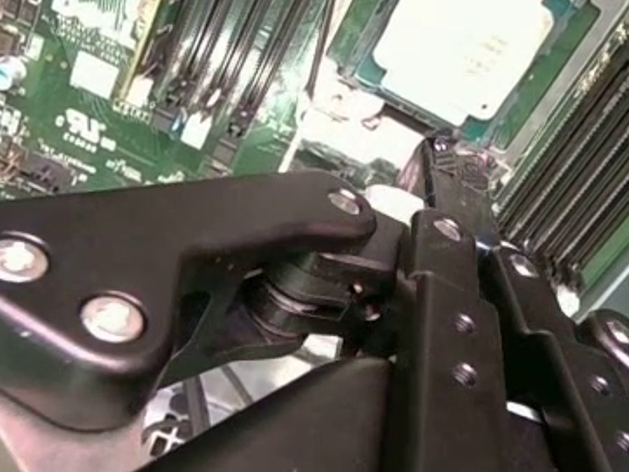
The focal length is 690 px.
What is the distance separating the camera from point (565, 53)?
0.200 metres

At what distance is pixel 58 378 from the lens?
0.070 m

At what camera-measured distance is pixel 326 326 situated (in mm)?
115

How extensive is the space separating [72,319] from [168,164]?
17.4 cm

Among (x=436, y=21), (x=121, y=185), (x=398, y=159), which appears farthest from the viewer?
(x=121, y=185)

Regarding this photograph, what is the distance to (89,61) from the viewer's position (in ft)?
0.738

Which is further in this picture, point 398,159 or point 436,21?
point 398,159

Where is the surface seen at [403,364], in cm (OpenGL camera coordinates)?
(1.1, -1.6, -8.6)

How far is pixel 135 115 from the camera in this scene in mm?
233

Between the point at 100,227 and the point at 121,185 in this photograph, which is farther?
the point at 121,185

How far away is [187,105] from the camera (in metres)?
0.214

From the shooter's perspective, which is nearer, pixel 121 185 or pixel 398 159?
pixel 398 159

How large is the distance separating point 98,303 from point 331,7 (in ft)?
0.482

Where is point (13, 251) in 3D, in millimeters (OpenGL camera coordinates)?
(-31, -2, -76)

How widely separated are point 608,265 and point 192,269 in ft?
0.616

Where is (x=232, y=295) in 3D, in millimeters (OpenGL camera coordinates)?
(-12, -9, -105)

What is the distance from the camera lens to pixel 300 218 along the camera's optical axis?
0.352ft

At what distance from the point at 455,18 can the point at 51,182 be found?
0.492 feet

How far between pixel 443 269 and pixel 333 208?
21 millimetres

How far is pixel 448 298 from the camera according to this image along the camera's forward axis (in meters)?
0.100

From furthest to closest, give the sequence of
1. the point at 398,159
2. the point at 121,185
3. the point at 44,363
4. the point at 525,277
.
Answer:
the point at 121,185
the point at 398,159
the point at 525,277
the point at 44,363

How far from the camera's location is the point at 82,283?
7.6 centimetres

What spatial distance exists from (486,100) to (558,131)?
0.093 ft
